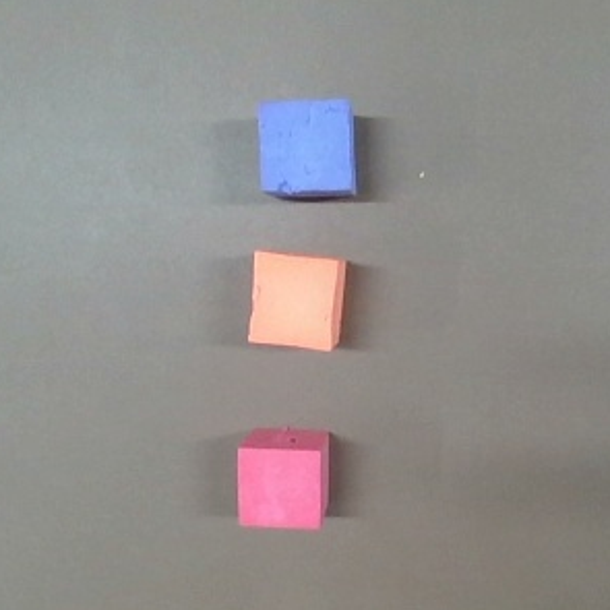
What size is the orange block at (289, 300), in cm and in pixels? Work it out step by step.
Physical span ≈ 6.4 cm
Edges: (251, 296), (343, 306)
Span in pixels = √((343 − 251)² + (306 − 296)²) = 93 px
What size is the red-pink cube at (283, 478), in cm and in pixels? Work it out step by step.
Physical span ≈ 7.5 cm
Edges: (283, 429), (283, 528)
Span in pixels = 528 − 429 = 99 px
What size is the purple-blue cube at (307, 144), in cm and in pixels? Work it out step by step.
Physical span ≈ 6.3 cm
Edges: (307, 100), (307, 197)
Span in pixels = 197 − 100 = 97 px
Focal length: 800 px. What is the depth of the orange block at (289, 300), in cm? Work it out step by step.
Distance from the camera = focal length × physical span ÷ span in pixels = 800 × 6.4 ÷ 93 = 55.1 cm
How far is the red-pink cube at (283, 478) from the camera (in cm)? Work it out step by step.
Distance from the camera = focal length × physical span ÷ span in pixels = 800 × 7.5 ÷ 99 = 60.6 cm
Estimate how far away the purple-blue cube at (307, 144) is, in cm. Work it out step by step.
Distance from the camera = focal length × physical span ÷ span in pixels = 800 × 6.3 ÷ 97 = 52.0 cm
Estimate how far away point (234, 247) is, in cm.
60.6
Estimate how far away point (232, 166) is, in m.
0.596
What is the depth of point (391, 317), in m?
0.611
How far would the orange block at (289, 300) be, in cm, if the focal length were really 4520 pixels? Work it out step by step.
Distance from the camera = focal length × physical span ÷ span in pixels = 4520 × 6.4 ÷ 93 = 311.1 cm
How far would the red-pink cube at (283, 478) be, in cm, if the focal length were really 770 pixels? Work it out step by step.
Distance from the camera = focal length × physical span ÷ span in pixels = 770 × 7.5 ÷ 99 = 58.3 cm
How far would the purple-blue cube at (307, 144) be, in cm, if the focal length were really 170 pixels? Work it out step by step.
Distance from the camera = focal length × physical span ÷ span in pixels = 170 × 6.3 ÷ 97 = 11.0 cm
